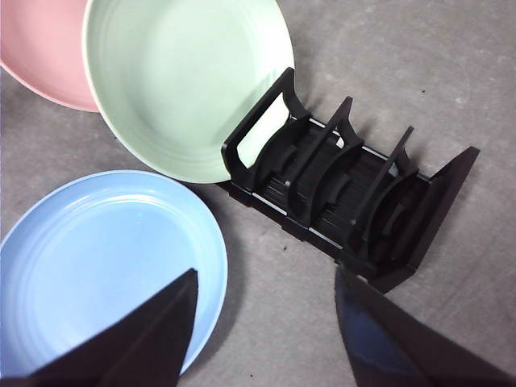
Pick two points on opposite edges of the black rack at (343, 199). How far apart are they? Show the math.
Real size ≈ 17.0 cm
Edges: (243, 120), (439, 225)
Size in pixels = √((439 − 243)² + (225 − 120)²) = 222 px
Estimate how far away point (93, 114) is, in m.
0.402
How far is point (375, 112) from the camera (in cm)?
39.8
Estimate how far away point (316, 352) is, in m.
0.297
